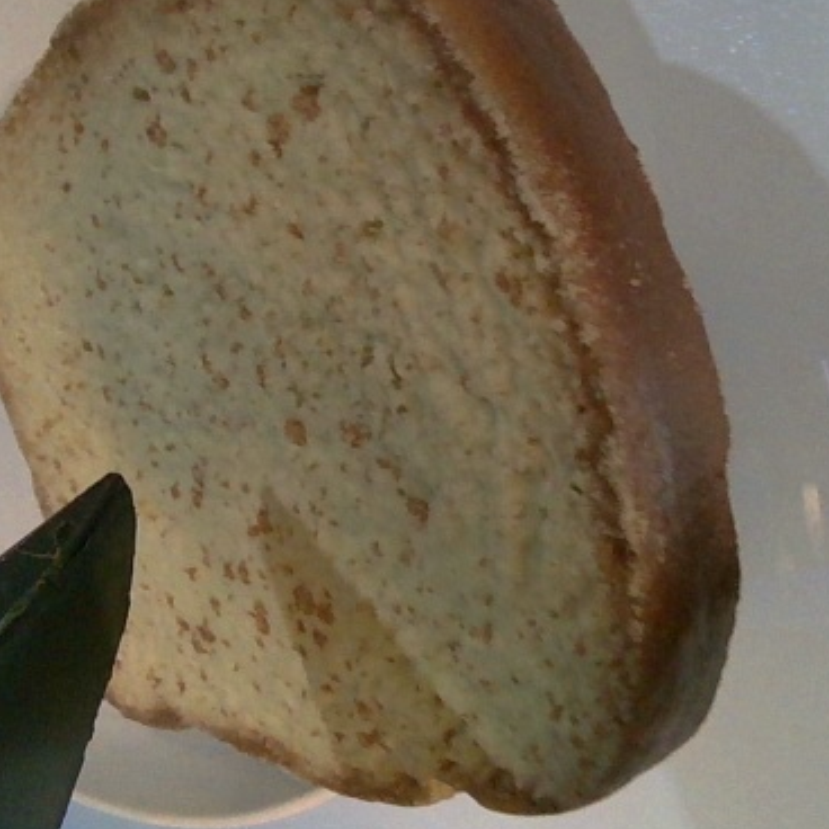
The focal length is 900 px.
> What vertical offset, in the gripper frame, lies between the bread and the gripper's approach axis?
up by 0.027 meters
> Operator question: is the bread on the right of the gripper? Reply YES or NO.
NO
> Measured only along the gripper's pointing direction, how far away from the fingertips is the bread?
0.014 meters
